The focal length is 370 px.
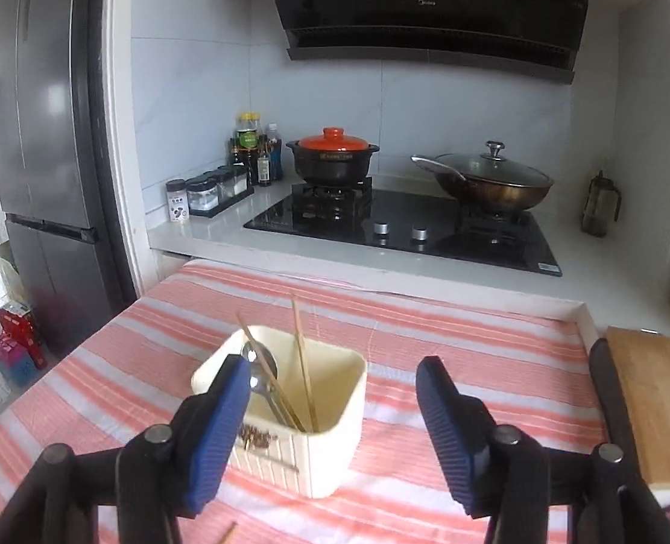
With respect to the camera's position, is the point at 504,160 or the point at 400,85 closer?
the point at 504,160

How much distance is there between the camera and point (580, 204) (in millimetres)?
1020

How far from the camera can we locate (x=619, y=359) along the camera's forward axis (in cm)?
43.3

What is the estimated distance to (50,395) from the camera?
1.434ft

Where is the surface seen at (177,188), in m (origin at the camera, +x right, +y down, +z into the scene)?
(-0.406, -0.214, 0.878)

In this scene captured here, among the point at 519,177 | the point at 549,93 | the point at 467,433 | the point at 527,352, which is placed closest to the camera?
the point at 467,433

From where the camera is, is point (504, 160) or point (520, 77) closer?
point (504, 160)

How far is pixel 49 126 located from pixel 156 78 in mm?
393

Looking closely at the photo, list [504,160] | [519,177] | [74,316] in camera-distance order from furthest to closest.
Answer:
[74,316] > [504,160] > [519,177]

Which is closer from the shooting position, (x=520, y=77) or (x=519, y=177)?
(x=519, y=177)

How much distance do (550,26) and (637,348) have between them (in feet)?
2.709

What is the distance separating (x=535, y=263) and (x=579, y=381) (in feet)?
1.045

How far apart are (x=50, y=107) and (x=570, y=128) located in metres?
1.582

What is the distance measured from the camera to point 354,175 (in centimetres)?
95.1

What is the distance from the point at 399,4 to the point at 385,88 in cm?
31.2

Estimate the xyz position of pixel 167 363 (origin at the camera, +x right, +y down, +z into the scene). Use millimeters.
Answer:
(-267, 148, 537)

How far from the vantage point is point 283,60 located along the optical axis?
1.136 metres

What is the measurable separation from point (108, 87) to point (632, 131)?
1365mm

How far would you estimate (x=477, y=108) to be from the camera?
1.023m

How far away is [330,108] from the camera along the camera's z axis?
1172 mm

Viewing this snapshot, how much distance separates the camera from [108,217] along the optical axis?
2.699ft

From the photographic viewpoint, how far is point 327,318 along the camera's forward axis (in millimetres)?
664

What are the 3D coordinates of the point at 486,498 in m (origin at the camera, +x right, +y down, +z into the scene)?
(0.032, 0.048, 0.063)
